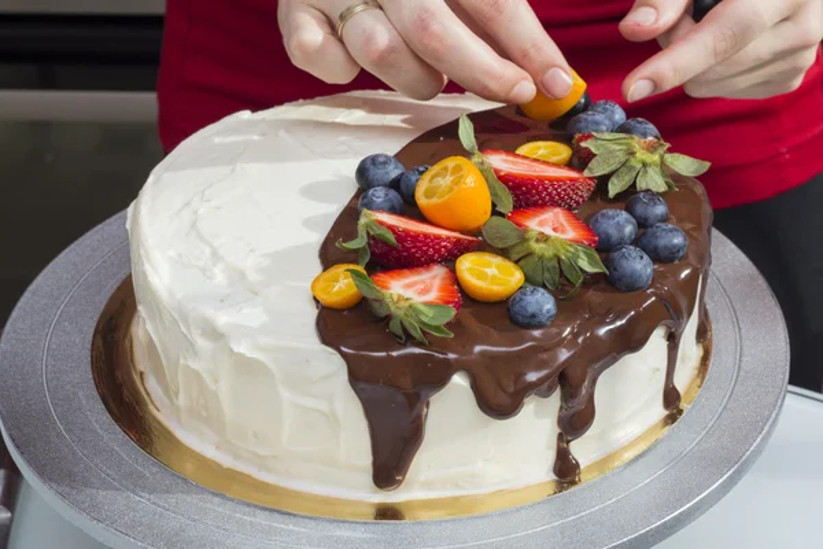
Estimate the blueberry at pixel <532, 308>'s real width, not how big it looks in the image. Tell me briefly.
Something like 0.016 m.
Find the depth of the strawberry half at pixel <405, 242>. Tell me briefly.
Depth: 0.595 m.
Determine the length of the strawberry half at pixel <405, 242>. Tell me briefly.
It's about 0.051 m long.
Test: the cake at pixel <346, 360> width greater than 0.1 m? (yes/no)
yes
Compute the norm of the vector from the strawberry half at pixel <405, 242> to the gold cake board at pixel <279, 497>. Tell me briefly.
It's about 0.104 m.
Taking depth into account, what's the distance between the blueberry at pixel <532, 308> and the cake at pixel <346, 360>? Tell me briefly.
About 0.068 m apart.
